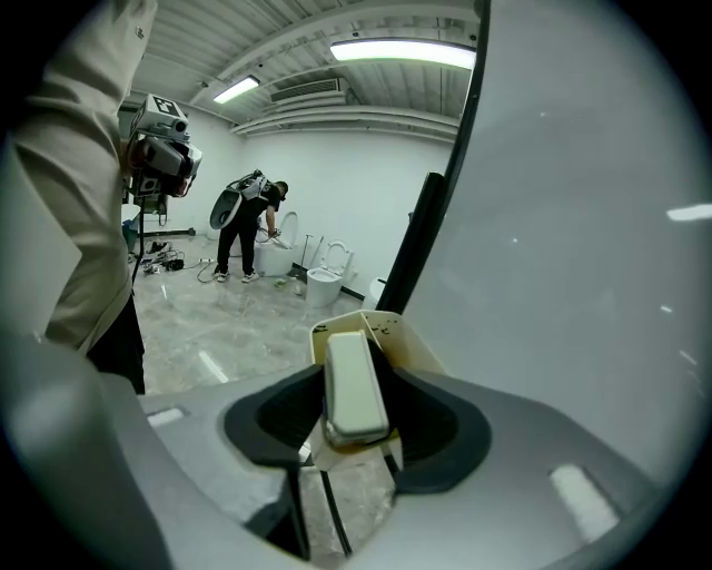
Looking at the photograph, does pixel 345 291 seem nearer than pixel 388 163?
No

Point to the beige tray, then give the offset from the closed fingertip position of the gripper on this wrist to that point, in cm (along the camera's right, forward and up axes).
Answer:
(392,330), offset (4.6, 8.0, -0.1)

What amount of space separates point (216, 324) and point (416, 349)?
167.9 cm

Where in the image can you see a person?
(246, 227)

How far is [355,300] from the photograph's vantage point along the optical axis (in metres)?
2.552

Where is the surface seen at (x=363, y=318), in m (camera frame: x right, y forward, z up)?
(0.005, 0.167, -0.036)

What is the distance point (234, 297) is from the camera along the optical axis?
1601mm

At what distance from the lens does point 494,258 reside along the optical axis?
0.097m

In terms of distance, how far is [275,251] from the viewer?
7.284ft

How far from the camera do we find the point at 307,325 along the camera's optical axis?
1.646 meters

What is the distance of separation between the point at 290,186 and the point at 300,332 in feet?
8.241

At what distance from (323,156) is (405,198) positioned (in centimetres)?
152.4

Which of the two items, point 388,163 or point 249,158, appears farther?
point 249,158

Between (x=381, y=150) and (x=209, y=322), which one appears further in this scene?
(x=381, y=150)

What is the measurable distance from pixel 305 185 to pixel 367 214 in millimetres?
1234

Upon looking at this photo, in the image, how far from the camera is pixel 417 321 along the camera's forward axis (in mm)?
158

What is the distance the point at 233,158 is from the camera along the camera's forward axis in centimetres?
282.3

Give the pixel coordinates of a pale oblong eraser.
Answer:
(356,384)

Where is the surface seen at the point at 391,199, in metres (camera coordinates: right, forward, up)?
(0.449, 2.104, 1.130)

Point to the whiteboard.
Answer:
(579, 223)

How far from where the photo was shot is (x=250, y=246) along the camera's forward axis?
183.0 cm
